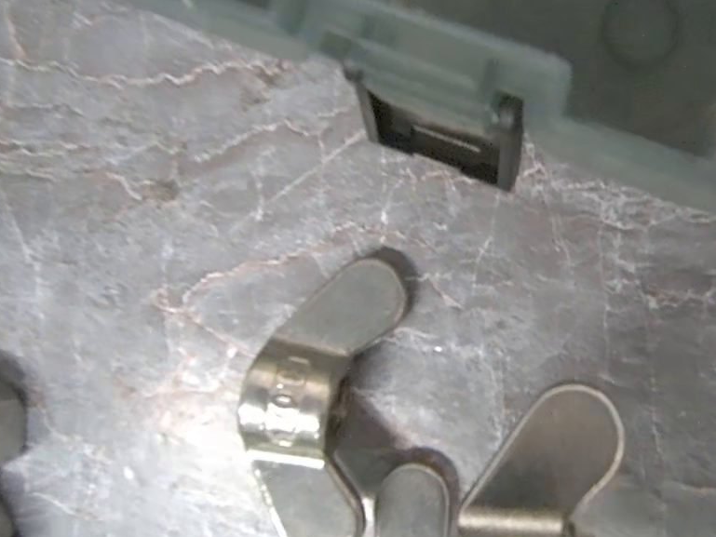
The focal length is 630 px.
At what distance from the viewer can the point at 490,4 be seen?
4.67 inches

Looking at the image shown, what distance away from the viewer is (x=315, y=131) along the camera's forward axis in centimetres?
13.6

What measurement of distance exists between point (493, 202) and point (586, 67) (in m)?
0.030

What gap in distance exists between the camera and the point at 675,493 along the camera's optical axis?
0.381ft

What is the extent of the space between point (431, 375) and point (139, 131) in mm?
80

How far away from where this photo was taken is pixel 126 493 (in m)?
0.159

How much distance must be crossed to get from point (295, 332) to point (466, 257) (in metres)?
0.036

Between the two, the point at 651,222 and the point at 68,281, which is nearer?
the point at 651,222

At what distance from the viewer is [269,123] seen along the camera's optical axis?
5.47 inches

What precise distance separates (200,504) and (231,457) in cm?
1.3

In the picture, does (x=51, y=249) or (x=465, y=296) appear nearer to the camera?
(x=465, y=296)

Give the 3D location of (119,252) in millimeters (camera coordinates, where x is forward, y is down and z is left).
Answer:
(154, -4, 50)

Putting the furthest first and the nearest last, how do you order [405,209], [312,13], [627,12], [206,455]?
1. [206,455]
2. [405,209]
3. [627,12]
4. [312,13]

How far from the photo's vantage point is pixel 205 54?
0.467ft

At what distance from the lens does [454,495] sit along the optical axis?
0.132 meters

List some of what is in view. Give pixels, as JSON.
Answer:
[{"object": "wing nut", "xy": [548, 450]}]

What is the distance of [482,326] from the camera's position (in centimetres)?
12.7

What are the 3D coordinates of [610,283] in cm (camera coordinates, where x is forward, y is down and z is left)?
(11.7, 0.3, -5.0)
